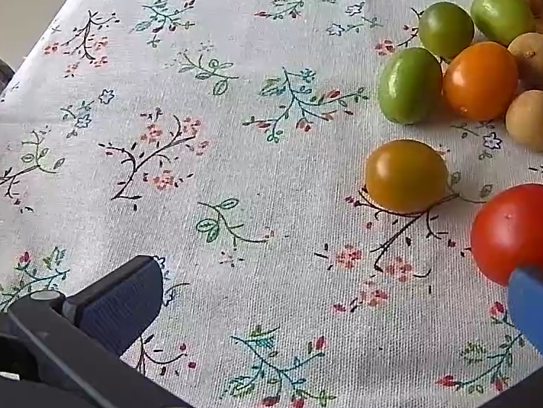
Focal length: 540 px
With the gripper opened to 10 mm, will the orange tomato at <478, 87> fit between the fingers? Return a boolean.
=> false
please estimate depth for the floral cloth at <192, 113>
Report lengths in mm.
=> The distance from the camera to the floral cloth at <192, 113> is 239 mm.
How far back from the lens is the red tomato at <531, 225> in mm?
=> The distance between the lens and the red tomato at <531, 225> is 163 mm.
